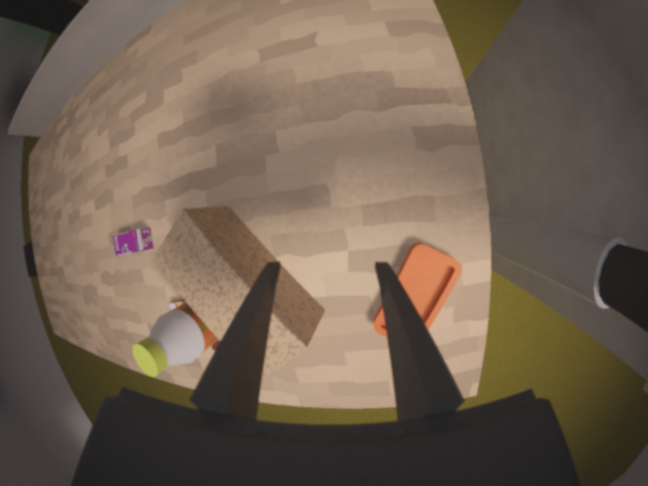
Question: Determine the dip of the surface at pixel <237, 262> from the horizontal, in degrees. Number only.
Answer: 90

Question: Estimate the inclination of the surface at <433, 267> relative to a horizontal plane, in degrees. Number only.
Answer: 0

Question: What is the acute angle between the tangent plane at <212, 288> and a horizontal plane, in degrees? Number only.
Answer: 0

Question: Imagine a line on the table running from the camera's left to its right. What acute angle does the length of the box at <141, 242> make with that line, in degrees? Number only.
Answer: 8

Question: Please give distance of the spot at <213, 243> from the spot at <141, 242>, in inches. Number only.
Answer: 6.6

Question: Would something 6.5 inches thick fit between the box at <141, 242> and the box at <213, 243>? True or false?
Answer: False

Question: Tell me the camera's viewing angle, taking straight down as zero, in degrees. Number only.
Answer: 14

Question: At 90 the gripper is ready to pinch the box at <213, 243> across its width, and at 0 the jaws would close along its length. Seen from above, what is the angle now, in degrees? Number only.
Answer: 45

